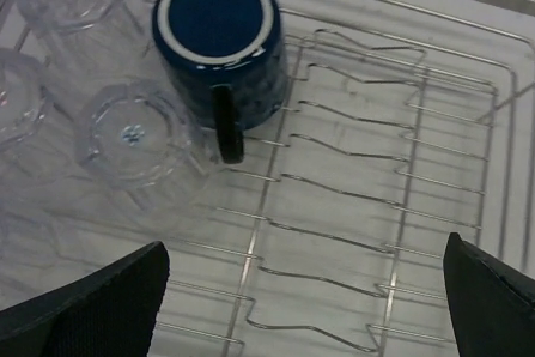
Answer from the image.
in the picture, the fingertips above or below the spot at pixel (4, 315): above
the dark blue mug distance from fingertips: 20.1 cm
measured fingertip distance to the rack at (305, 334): 21.8 cm
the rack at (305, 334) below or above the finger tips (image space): below
